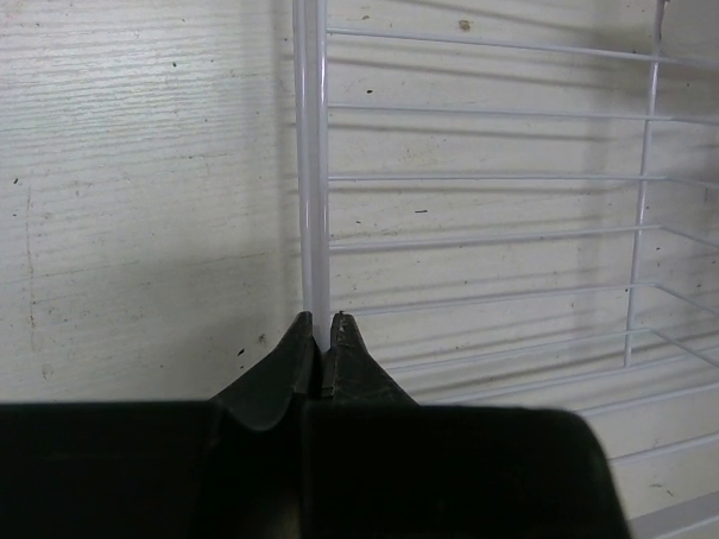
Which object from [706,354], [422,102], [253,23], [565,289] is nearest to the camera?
[253,23]

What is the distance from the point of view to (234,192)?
0.203 m

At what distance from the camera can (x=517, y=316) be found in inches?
11.13

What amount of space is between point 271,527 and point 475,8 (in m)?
0.251

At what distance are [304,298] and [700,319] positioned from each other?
12.42 inches

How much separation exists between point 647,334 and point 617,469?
104mm

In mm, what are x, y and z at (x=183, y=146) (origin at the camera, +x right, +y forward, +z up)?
(-73, 191, 51)

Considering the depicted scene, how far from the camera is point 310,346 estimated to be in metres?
0.111

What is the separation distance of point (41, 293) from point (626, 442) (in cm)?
38.4

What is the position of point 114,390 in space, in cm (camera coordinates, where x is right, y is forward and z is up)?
(-10.5, 19.6, -5.2)

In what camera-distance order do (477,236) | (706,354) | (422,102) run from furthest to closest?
(706,354) → (477,236) → (422,102)

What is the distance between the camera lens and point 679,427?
1.216 ft

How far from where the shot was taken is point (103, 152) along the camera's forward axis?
180 millimetres

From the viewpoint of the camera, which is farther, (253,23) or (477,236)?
(477,236)

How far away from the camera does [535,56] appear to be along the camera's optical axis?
0.839ft

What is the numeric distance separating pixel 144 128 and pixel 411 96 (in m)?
0.124

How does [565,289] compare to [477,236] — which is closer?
[477,236]

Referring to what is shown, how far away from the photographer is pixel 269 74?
200 mm

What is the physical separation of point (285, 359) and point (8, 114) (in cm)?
15.0

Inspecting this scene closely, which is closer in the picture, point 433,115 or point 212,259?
point 212,259

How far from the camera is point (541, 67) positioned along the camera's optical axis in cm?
25.8

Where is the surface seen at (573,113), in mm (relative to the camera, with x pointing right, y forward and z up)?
(123, 270, 90)

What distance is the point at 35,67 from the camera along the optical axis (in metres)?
0.166
